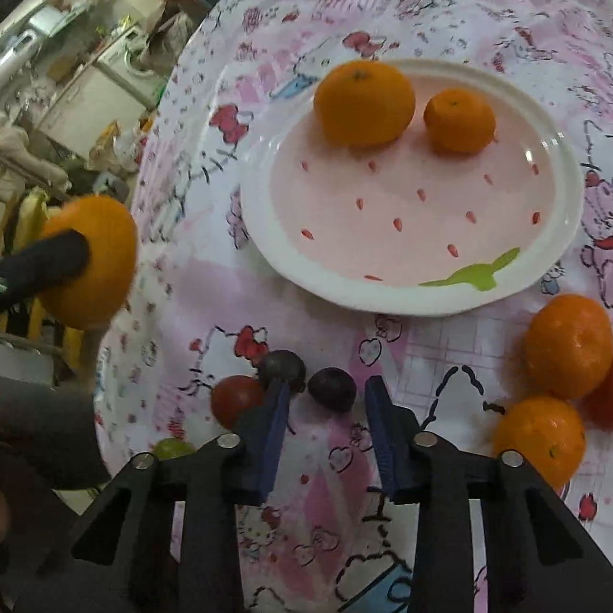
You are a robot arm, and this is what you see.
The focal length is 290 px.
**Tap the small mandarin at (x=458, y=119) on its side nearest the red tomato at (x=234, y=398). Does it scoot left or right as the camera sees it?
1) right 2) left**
1) right

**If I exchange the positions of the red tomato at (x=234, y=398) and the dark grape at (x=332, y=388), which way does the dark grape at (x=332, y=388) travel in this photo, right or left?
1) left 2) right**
1) left

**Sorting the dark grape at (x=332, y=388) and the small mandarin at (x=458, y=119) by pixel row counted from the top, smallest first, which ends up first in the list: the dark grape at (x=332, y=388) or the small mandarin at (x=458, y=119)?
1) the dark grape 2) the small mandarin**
2) the small mandarin

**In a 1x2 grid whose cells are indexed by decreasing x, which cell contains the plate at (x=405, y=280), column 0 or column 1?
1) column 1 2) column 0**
2) column 0

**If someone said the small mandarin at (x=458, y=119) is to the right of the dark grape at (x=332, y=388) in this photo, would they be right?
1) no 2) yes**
2) yes

